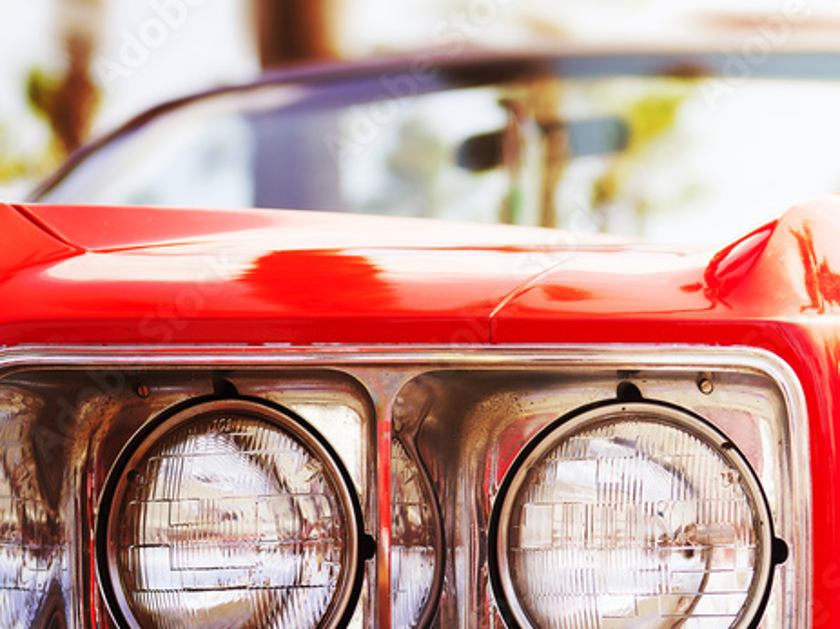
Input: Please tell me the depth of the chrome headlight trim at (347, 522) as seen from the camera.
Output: 1.39 m
